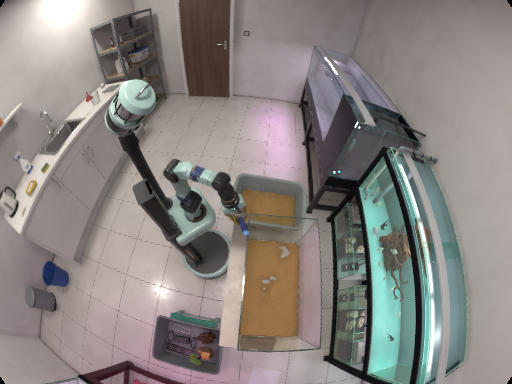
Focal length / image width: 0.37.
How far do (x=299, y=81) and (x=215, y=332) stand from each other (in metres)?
3.47

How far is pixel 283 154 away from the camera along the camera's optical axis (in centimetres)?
239.6

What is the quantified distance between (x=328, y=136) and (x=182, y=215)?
1.32 metres

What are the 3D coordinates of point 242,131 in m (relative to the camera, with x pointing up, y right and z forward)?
(0.855, -0.191, 2.592)

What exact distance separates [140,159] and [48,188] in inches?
55.63

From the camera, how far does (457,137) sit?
0.69 meters

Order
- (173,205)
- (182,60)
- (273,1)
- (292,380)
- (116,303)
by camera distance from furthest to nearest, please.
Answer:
(182,60) > (273,1) > (116,303) > (292,380) > (173,205)

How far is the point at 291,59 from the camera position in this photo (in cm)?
246.9

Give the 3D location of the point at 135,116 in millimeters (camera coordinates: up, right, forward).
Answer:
(212, -338, 430)

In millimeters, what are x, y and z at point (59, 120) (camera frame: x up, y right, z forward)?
(835, -2295, 1247)

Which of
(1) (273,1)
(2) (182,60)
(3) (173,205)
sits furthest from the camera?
(2) (182,60)

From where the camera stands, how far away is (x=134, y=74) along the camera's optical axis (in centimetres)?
240.9

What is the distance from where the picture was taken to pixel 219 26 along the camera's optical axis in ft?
6.58

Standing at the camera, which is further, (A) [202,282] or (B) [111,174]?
(B) [111,174]

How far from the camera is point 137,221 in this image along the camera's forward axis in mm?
1739

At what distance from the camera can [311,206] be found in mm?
1843

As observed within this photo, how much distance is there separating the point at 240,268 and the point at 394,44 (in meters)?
2.54

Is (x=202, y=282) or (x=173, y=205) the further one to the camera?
(x=202, y=282)

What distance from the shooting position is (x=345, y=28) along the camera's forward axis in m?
1.84

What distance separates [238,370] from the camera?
3.534ft

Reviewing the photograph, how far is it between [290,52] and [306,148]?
5.307 feet

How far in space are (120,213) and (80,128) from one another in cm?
103.5
